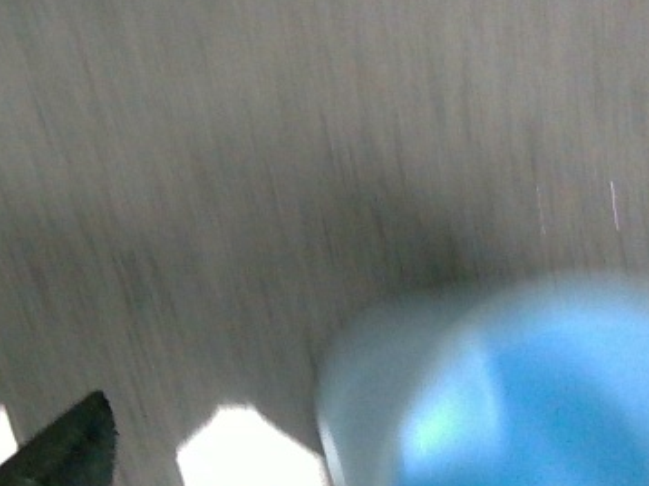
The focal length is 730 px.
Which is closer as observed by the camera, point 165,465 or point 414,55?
point 165,465

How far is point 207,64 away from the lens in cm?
19.7

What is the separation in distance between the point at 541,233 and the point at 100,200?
0.124 meters

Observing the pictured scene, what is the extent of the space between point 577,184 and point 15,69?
0.521 feet

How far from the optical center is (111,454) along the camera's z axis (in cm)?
10.0

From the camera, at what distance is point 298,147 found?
200 mm

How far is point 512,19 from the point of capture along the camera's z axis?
21.9 cm

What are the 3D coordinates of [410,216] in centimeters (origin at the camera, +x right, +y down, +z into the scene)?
(2.4, -0.7, 20.5)

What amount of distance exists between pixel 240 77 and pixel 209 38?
1.3cm

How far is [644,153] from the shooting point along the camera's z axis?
8.79 inches

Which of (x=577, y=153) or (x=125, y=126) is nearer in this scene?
(x=125, y=126)

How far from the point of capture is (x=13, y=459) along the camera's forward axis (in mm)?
83

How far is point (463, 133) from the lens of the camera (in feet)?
0.694

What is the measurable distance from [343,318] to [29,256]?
0.271 feet

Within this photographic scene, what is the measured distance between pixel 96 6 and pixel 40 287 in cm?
7.4

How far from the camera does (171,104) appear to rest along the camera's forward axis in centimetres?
19.4

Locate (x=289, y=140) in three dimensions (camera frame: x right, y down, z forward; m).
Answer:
(-0.010, -0.028, 0.200)

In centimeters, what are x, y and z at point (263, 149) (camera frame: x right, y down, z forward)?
(-1.6, -2.5, 19.8)

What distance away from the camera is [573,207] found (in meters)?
0.216
